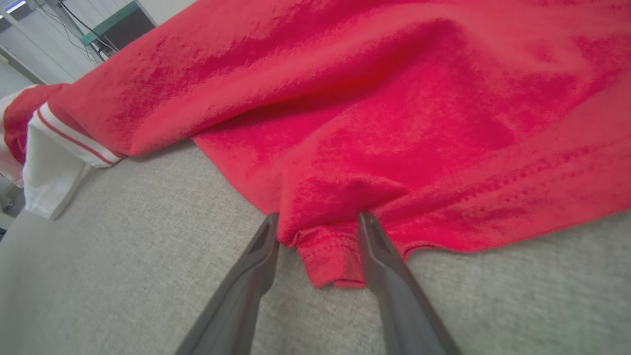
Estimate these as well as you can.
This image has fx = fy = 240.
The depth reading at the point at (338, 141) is 108 mm.
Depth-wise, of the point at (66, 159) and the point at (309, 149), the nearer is the point at (309, 149).
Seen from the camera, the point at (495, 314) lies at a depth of 61 mm.
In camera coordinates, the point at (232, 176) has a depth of 138 mm.
